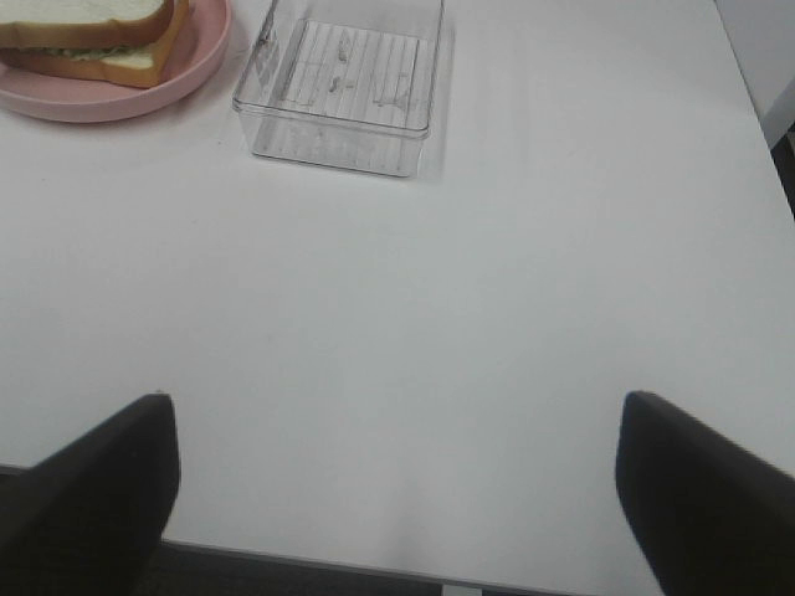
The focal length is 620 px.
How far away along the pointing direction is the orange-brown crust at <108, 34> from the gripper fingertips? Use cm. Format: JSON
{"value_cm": 38.4}
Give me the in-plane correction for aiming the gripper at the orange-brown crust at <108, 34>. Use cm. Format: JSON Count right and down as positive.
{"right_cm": -19.9, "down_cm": -7.4}
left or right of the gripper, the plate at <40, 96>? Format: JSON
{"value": "left"}
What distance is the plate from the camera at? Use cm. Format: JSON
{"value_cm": 44.8}
